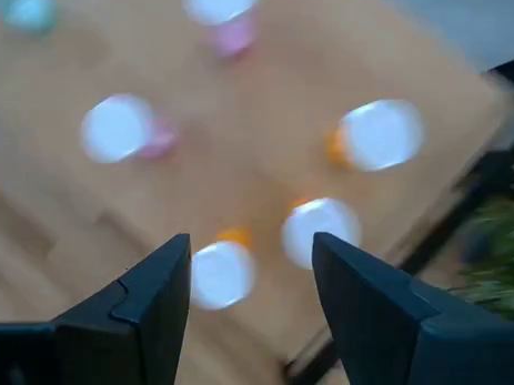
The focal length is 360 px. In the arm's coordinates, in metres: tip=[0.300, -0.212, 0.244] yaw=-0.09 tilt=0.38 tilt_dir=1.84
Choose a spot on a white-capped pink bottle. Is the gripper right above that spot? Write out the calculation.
White-capped pink bottle: at (220, 6)
Going straight down, the gripper lands at: (265, 216)
Gap right in the image ≈ -0.018 m
Gap up in the image ≈ 0.093 m
Image right, in the arm's axes = (cos(yaw), sin(yaw)) = (cos(-0.09), sin(-0.09)) = (0.996, -0.090)
Image up, in the arm's axes = (-sin(yaw), cos(yaw)) = (0.090, 0.996)
Move = gap right × image right + gap up × image up = -0.018 × (0.996, -0.090) + 0.093 × (0.090, 0.996) = (-0.010, 0.094) m
New position = tip + move = (0.300, -0.212) + (-0.010, 0.094) = (0.290, -0.118) m
Length of the move = √((-0.010)² + 0.094²) = 0.095 m
Lined up (within 0.02 m)? 0.095 ≥ 0.02, so no
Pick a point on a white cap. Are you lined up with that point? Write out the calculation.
White cap: at (222, 264)
Going straight down, the gripper lands at: (265, 216)
Gap right in the image ≈ -0.017 m
Gap up in the image ≈ -0.015 m
Image right, in the arm's axes = (cos(yaw), sin(yaw)) = (cos(-0.09), sin(-0.09)) = (0.996, -0.090)
Image up, in the arm's axes = (-sin(yaw), cos(yaw)) = (0.090, 0.996)
Move = gap right × image right + gap up × image up = -0.017 × (0.996, -0.090) + (-0.015) × (0.090, 0.996) = (-0.018, -0.013) m
New position = tip + move = (0.300, -0.212) + (-0.018, -0.013) = (0.282, -0.225) m
Length of the move = √((-0.018)² + (-0.013)²) = 0.022 m
Lined up (within 0.02 m)? 0.022 ≥ 0.02, so no
